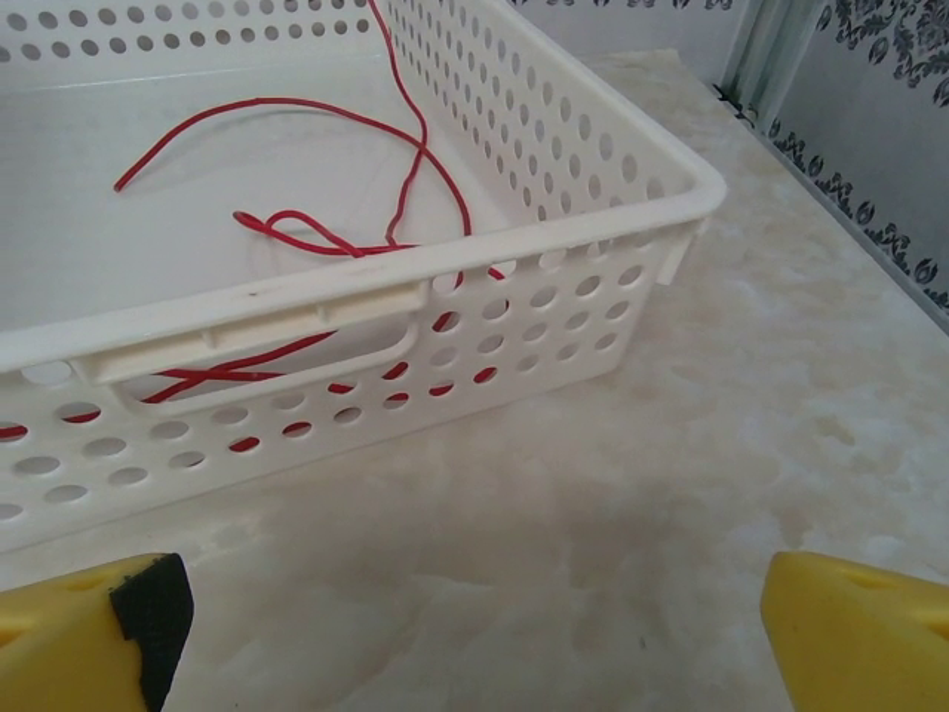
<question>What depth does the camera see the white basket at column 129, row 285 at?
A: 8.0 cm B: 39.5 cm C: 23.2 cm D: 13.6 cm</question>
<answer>C</answer>
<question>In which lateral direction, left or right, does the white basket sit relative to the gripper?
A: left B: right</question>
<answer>A</answer>
